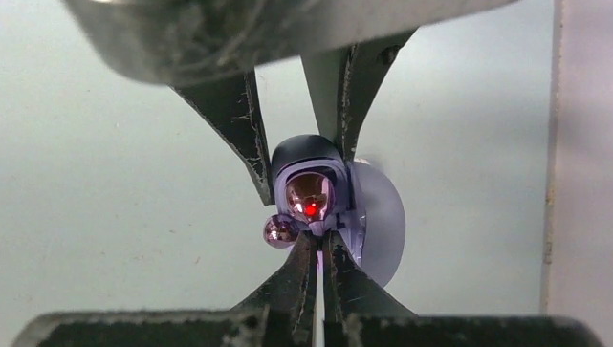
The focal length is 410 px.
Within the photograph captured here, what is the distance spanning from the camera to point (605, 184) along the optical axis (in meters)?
0.499

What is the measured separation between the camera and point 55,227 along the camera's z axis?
14.49 inches

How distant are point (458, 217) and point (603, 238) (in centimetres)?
18.9

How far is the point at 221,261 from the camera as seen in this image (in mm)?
415

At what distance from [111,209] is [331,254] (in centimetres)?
32.7

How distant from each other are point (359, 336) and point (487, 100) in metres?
0.539

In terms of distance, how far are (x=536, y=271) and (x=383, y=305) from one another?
57.3 cm

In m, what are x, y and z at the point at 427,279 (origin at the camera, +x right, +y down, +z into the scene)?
(0.150, 0.130, 0.495)

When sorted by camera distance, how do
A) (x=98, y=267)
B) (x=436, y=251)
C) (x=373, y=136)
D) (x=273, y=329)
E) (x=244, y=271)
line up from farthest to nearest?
(x=436, y=251) → (x=373, y=136) → (x=244, y=271) → (x=98, y=267) → (x=273, y=329)

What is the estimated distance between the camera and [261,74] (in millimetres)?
425

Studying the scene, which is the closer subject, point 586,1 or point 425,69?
point 425,69

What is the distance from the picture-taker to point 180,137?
39.9cm

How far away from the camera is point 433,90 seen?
1.606 ft

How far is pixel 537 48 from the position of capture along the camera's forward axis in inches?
21.29

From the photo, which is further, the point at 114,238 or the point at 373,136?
the point at 373,136

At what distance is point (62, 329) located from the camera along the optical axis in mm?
34

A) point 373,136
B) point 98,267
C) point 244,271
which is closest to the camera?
point 98,267

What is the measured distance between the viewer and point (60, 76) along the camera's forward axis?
1.204 ft

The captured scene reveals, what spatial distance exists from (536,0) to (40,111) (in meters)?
0.588

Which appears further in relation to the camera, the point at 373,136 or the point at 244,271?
the point at 373,136

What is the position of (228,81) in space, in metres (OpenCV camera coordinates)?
(-0.020, -0.024, 0.109)

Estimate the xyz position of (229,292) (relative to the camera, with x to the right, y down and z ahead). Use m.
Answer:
(-0.079, 0.122, 0.418)

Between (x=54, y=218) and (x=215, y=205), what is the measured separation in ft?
0.458
